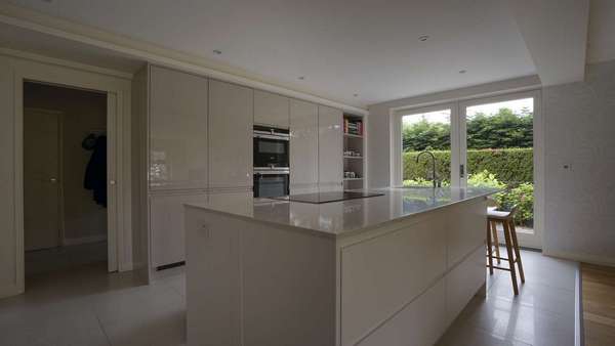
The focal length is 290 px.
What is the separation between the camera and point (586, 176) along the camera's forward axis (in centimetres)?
347

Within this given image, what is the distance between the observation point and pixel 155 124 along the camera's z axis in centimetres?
287

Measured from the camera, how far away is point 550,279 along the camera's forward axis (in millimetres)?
2879

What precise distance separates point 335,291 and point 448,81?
397cm

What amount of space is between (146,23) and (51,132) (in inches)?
116

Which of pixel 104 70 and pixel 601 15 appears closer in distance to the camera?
pixel 601 15

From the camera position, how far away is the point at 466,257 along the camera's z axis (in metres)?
2.20

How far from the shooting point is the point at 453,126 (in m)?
4.63

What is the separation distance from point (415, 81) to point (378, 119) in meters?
1.45

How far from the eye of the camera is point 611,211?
335 cm

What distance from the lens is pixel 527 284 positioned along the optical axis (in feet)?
9.12

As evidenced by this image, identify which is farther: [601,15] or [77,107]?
[77,107]

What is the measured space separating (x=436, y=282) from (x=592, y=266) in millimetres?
2990

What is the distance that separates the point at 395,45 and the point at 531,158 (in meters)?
2.75

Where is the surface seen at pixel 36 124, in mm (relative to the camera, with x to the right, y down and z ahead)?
(-3792, -681, 4008)

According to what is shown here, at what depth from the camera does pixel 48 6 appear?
2.15 m

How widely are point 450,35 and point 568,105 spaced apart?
2181 mm

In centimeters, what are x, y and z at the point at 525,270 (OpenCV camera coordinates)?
(241, 108, 317)

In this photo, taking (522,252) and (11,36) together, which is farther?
(522,252)

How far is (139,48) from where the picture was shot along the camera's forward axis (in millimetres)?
2770

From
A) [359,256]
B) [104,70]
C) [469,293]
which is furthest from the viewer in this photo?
[104,70]

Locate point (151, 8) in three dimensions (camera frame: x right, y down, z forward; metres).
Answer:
(-1.21, -1.27, 2.21)

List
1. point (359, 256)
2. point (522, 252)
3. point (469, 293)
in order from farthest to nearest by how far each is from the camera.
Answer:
1. point (522, 252)
2. point (469, 293)
3. point (359, 256)
